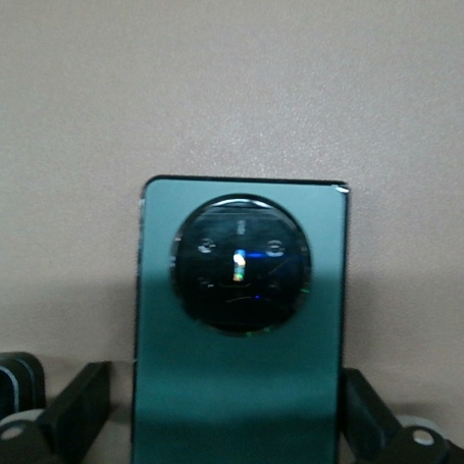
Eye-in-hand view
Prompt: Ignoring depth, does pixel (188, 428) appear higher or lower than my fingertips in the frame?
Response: lower

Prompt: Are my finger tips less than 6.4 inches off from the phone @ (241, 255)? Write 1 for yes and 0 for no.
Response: 1

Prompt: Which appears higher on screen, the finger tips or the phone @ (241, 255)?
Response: the phone @ (241, 255)

